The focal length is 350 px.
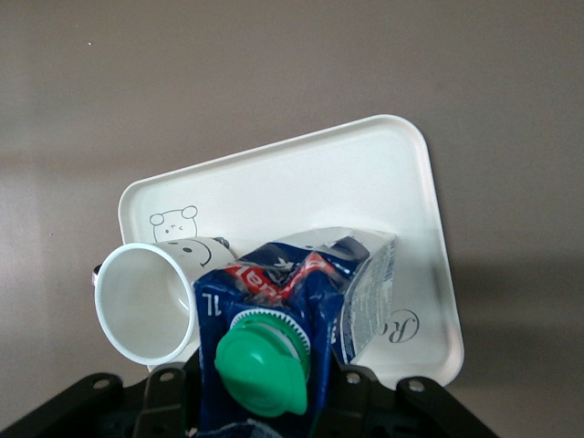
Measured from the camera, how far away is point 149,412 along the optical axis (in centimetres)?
9.0

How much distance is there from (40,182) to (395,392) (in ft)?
1.567

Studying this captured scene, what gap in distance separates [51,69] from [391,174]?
1.350 ft

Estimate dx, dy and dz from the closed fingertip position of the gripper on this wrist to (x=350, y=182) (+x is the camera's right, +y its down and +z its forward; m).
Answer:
(0.058, -0.092, 0.134)

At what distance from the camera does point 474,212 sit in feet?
0.883

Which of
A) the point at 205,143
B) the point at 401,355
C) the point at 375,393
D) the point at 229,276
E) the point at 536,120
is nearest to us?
the point at 375,393

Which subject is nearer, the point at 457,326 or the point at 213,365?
the point at 213,365

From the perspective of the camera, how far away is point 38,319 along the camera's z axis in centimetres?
44.3

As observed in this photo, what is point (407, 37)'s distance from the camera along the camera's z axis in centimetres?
27.9

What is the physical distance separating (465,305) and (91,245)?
0.393 m

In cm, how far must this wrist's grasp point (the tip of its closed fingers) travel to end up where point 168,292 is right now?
22.0

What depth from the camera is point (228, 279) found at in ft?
0.428

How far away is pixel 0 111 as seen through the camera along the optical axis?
447 mm

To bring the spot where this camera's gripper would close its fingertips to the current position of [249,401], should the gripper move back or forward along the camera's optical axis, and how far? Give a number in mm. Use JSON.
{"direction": "back", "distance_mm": 48}

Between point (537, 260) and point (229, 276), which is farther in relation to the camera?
point (537, 260)

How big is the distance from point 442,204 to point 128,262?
0.852 feet

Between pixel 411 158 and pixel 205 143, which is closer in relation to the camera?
pixel 411 158

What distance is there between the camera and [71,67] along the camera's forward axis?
40.2cm

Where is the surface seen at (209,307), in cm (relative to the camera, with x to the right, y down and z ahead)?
(-3.0, 3.1, 12.6)

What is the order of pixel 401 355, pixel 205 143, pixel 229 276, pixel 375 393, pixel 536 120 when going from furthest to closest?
1. pixel 205 143
2. pixel 401 355
3. pixel 536 120
4. pixel 229 276
5. pixel 375 393

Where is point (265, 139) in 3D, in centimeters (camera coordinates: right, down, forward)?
(-2.7, -7.5, 32.5)

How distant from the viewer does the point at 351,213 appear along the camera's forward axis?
0.979ft

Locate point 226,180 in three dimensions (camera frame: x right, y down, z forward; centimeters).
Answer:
(-6.5, -3.8, 33.8)

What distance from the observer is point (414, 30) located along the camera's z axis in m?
0.277

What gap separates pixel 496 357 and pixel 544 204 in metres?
0.120

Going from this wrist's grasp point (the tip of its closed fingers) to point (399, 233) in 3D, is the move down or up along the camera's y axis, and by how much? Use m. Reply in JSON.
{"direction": "up", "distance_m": 0.049}

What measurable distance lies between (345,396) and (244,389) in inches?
1.33
